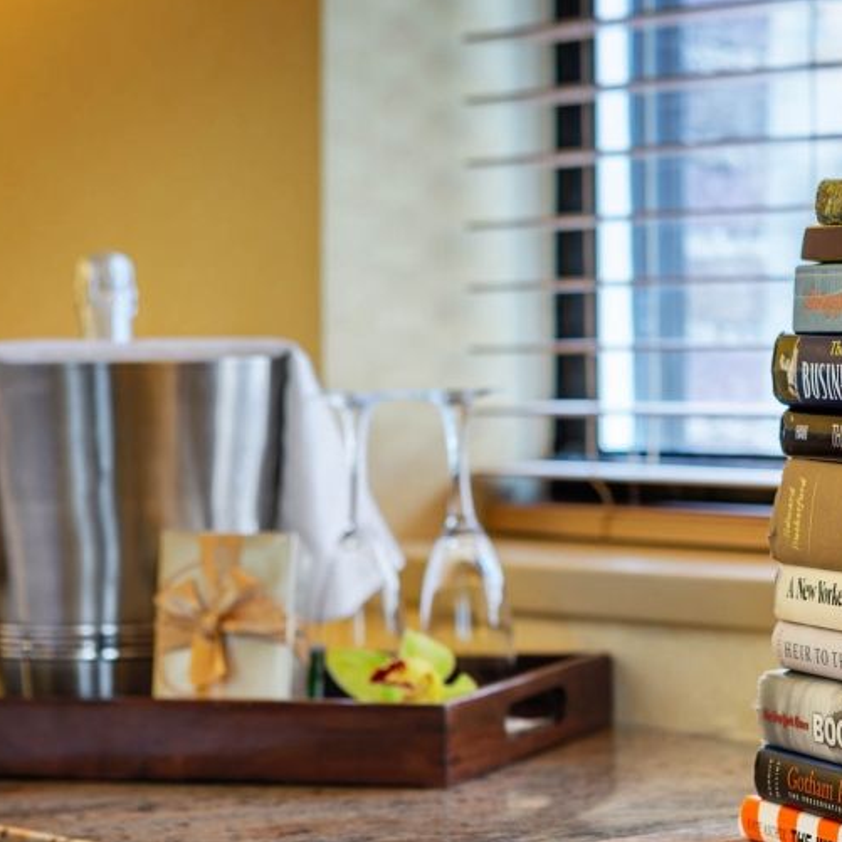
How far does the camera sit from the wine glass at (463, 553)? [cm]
In camera coordinates, the wine glass at (463, 553) has a depth of 228.3 centimetres.
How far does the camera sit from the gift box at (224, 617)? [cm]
In camera coordinates, the gift box at (224, 617) has a depth of 219.1 centimetres.
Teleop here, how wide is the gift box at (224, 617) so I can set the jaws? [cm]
The span of the gift box at (224, 617) from edge to edge is 10.9 centimetres.
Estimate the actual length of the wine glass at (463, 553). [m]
End to end, the wine glass at (463, 553) spans about 0.184 metres.
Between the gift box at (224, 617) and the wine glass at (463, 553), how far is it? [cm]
In the real scene, the wine glass at (463, 553) and the gift box at (224, 617) are separated by 17.9 centimetres, point to point.
